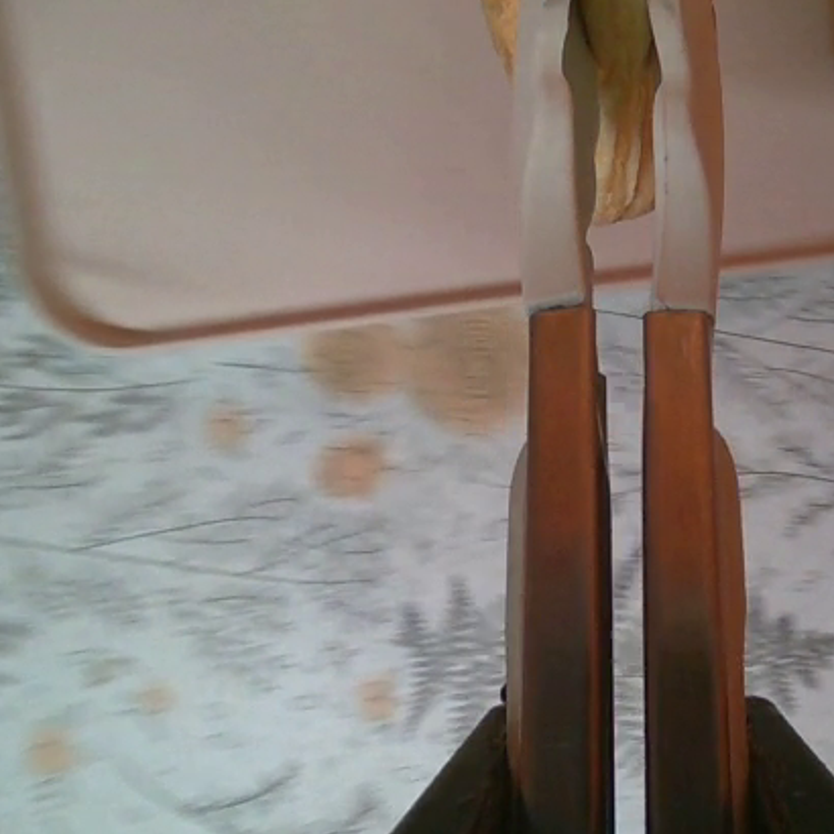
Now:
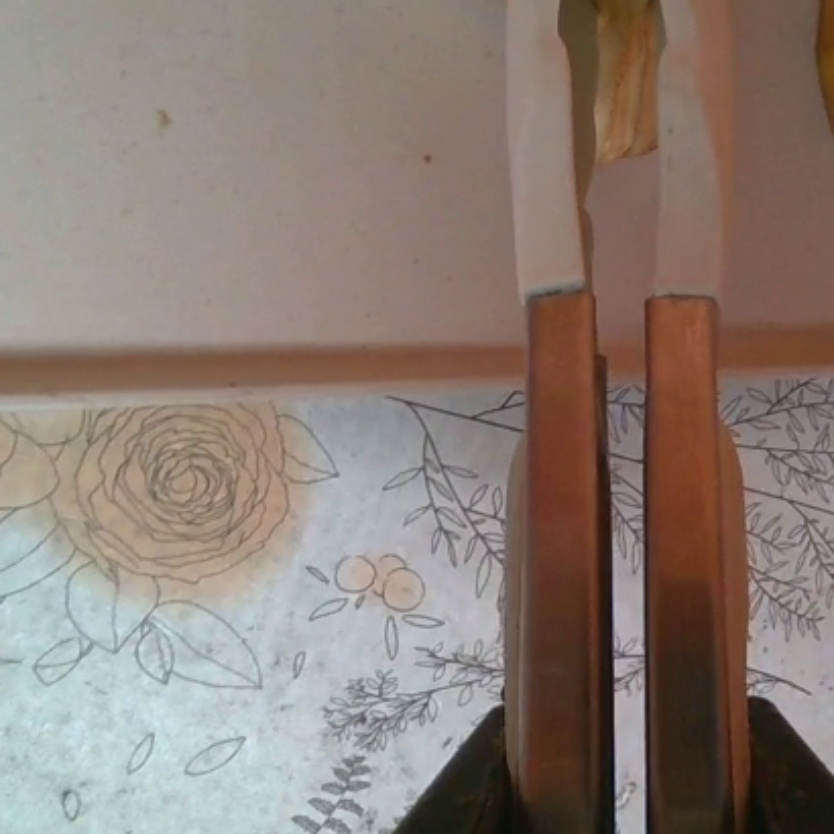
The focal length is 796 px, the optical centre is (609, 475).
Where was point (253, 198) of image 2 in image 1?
[501, 204]
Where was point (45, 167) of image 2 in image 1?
[406, 206]
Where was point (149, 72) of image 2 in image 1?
[449, 150]
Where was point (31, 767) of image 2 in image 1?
[407, 530]
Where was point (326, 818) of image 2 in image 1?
hidden
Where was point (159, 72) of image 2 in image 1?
[454, 149]
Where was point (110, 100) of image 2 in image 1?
[433, 167]
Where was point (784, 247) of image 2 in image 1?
[830, 181]
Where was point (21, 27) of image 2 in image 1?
[395, 142]
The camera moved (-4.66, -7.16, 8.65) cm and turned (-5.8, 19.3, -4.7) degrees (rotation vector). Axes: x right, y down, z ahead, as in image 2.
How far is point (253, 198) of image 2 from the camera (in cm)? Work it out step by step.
Match in image 1: (501, 204)
Lens distortion: small
With the camera's turn undone = (501, 204) rotated by (5.8, -19.3, 4.7) degrees = (222, 52)
Disparity in y = 52 - 198 = -146 px
Pixels from centre = 52 - 475 = -423 px
Depth = (focal length * move down - pixels from centre * move ahead) / disparity = (796 * (-7.16) - (-423) * 8.65) / (-146) = (-5699.36 - (-3658.95)) / (-146) = -2040.41 / (-146) = 14.0 cm
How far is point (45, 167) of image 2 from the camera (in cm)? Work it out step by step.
Match in image 1: (406, 206)
Lens distortion: small
With the camera's turn undone = (406, 206) rotated by (5.8, -19.3, 4.7) degrees = (95, 27)
Disparity in y = 27 - 167 = -140 px
Pixels from centre = 27 - 475 = -448 px
Depth = (focal length * move down - pixels from centre * move ahead) / disparity = (796 * (-7.16) - (-448) * 8.65) / (-140) = (-5699.36 - (-3875.2)) / (-140) = -1824.16 / (-140) = 13.0 cm
